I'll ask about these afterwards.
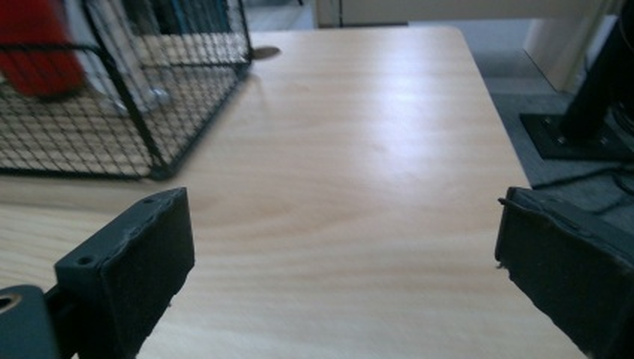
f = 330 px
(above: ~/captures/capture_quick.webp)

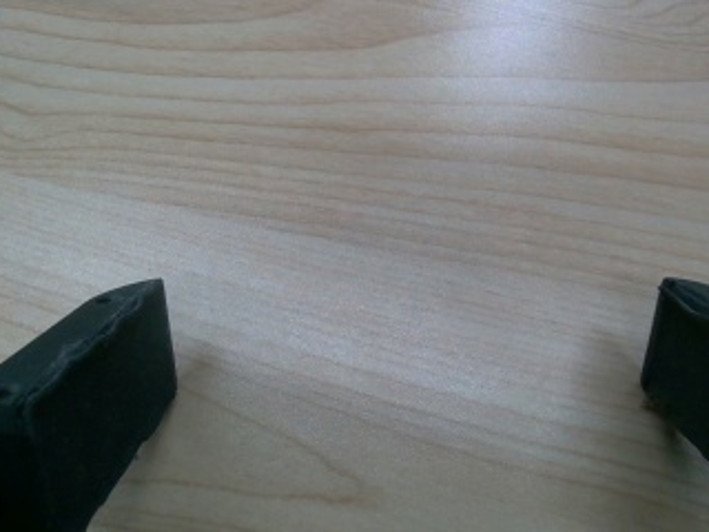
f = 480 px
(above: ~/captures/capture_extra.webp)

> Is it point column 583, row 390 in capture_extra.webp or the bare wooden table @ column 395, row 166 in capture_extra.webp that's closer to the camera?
Point column 583, row 390 in capture_extra.webp.
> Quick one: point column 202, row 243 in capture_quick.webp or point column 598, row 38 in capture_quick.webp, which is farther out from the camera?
Point column 598, row 38 in capture_quick.webp.
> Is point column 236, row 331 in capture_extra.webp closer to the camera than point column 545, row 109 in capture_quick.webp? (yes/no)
Yes.
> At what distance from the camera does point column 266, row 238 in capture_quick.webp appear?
Approximately 20 cm.
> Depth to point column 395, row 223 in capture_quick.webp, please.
Approximately 19 cm.
